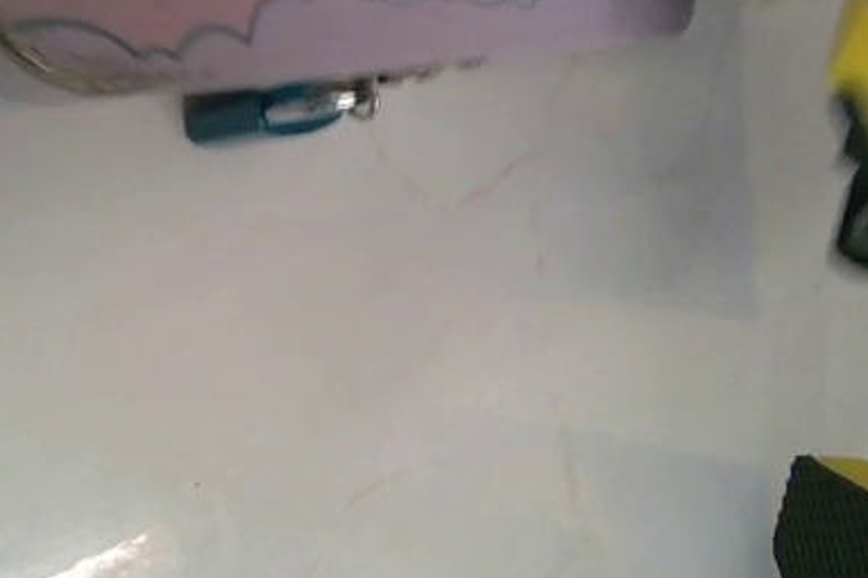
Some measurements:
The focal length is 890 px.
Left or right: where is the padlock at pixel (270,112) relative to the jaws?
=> left
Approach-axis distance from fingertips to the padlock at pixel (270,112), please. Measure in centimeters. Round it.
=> approx. 11 centimeters
